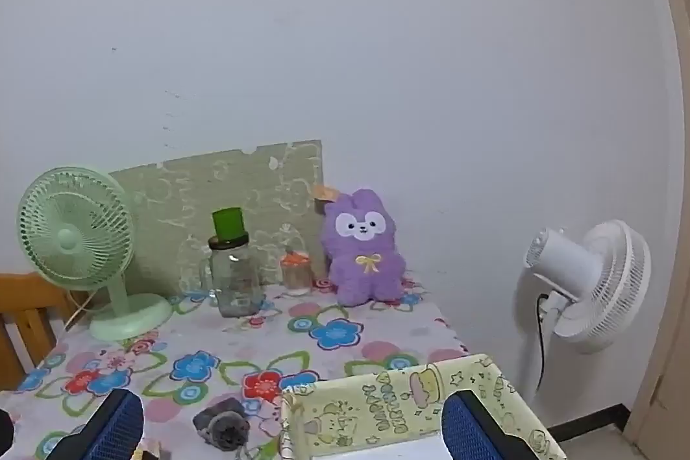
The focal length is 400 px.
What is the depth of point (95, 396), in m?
0.52
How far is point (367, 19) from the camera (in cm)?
63.7
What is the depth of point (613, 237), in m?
0.60
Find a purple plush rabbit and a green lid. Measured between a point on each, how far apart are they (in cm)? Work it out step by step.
Purple plush rabbit: at (357, 239), depth ≈ 69.0 cm
Green lid: at (228, 222), depth ≈ 65.8 cm
Gap across the image ≈ 22.3 cm
Depth gap = 69.0 - 65.8 = 3.2 cm
Distance = sqrt(gap across the image^2 + depth gap^2) = sqrt(22.3^2 + 3.2^2) = 22.5 cm
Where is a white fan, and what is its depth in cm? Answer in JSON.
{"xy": [599, 277], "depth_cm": 61.4}
